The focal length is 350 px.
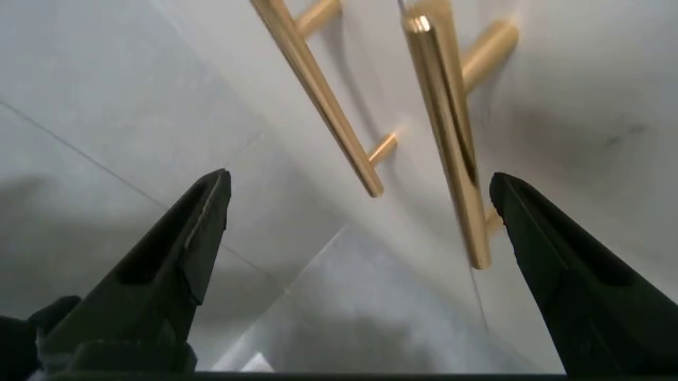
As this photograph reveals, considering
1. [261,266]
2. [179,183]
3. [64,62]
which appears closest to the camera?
[64,62]

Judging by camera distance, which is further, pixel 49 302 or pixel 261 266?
pixel 261 266

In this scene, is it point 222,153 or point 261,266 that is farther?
point 261,266

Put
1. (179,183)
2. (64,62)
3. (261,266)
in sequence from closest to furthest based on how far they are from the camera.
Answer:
(64,62) < (179,183) < (261,266)

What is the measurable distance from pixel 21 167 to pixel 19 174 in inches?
0.45

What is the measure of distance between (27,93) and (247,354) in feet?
2.338

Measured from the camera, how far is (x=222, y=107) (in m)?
0.515

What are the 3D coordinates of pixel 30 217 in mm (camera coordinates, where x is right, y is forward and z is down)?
(-423, 477, 37)

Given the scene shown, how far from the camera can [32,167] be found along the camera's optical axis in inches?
17.34

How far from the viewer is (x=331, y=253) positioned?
89.5cm

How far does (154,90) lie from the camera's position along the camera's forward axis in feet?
1.493

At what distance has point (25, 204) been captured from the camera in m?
0.465

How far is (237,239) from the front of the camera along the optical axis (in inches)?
27.23

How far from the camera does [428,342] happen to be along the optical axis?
27.20 inches

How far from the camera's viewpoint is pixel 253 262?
0.747 metres

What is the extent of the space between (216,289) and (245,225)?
0.570ft

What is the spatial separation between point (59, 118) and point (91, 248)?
0.235m

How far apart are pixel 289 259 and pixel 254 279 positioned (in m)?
0.089

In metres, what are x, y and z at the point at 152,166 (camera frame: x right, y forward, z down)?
(-0.270, 0.506, -0.035)

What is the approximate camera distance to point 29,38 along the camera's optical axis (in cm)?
36.6

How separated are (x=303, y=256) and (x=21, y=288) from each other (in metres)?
0.495

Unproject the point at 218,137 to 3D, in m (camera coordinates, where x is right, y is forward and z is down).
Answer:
(-0.183, 0.537, -0.082)
